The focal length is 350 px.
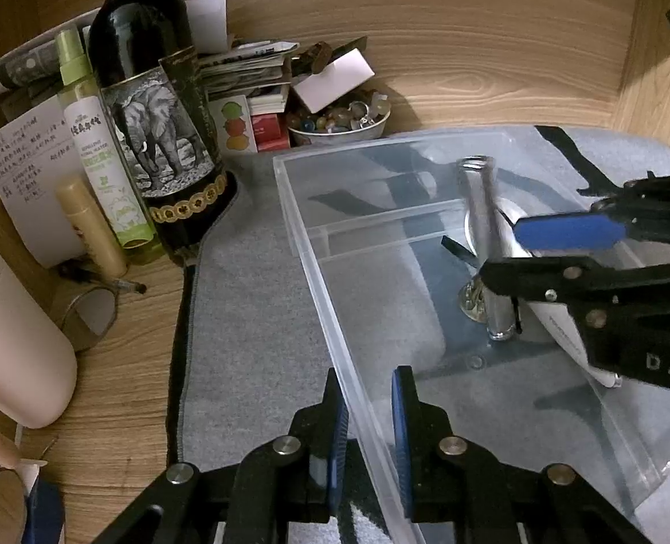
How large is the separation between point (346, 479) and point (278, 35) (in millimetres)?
399

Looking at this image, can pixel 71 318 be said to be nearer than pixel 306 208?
No

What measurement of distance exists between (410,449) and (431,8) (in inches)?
16.78

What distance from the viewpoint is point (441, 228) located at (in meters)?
0.255

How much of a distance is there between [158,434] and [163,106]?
198 millimetres

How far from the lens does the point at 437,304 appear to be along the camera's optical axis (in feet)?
0.693

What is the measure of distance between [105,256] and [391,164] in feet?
0.813

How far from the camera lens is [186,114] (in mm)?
195

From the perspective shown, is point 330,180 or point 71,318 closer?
point 330,180

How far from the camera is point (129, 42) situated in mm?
150

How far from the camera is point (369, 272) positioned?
233 mm

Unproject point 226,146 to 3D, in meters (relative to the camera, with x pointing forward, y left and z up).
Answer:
(0.291, 0.098, 0.112)

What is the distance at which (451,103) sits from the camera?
0.400 m

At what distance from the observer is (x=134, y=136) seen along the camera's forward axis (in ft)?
0.606

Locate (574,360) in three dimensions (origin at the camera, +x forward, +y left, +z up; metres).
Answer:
(0.172, -0.144, -0.053)

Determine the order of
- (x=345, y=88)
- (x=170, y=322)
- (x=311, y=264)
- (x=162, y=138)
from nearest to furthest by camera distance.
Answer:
(x=311, y=264), (x=162, y=138), (x=170, y=322), (x=345, y=88)

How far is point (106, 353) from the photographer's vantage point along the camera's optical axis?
0.738ft

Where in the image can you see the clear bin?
(317,263)
